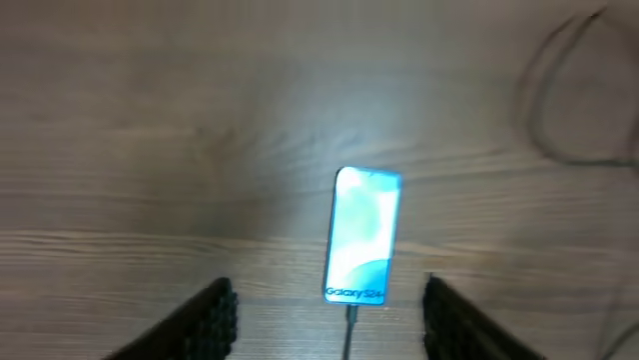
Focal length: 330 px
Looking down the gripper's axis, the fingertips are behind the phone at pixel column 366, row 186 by 0.267m.
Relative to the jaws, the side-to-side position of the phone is 0.054m to the right.
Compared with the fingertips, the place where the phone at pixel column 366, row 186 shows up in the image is higher.
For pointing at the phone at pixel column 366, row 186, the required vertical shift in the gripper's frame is down.
